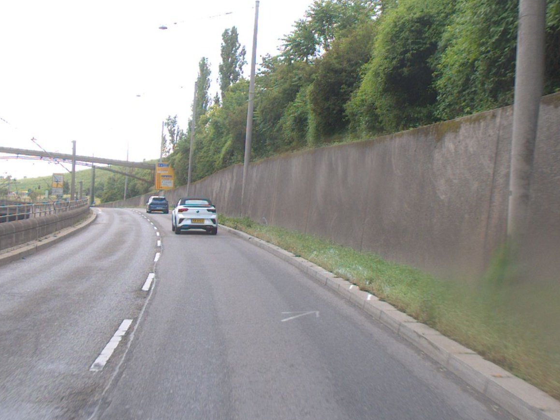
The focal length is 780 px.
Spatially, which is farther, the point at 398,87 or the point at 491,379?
the point at 398,87

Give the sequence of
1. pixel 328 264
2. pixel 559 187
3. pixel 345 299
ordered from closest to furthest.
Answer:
pixel 559 187 < pixel 345 299 < pixel 328 264

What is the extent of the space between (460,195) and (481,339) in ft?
16.1

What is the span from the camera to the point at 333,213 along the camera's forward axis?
72.8ft

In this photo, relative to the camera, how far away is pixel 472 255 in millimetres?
11279

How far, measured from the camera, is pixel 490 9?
13.0m

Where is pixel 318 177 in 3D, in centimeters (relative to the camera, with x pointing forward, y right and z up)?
(2508, 125, 100)

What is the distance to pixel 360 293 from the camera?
11759 mm

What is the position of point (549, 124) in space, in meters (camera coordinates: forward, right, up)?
(9.33, 3.21, 0.97)

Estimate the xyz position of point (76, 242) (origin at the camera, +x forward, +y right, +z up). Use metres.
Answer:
(24.63, -6.43, -0.97)

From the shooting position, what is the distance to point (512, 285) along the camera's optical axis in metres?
9.57

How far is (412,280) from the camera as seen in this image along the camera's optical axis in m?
11.7

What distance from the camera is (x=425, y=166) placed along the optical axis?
46.8ft

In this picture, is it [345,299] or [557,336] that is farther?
[345,299]

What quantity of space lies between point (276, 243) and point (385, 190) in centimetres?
801

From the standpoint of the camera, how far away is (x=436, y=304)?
8.84 m

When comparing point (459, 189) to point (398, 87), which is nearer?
point (459, 189)

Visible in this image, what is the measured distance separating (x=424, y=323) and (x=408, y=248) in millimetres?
5769

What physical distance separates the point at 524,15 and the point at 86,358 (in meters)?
6.74

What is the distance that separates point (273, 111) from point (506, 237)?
1243 inches

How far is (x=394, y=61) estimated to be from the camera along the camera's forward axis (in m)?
17.6

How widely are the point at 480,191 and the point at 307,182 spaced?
15.6 m

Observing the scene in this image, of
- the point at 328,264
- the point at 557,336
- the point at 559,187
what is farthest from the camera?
the point at 328,264
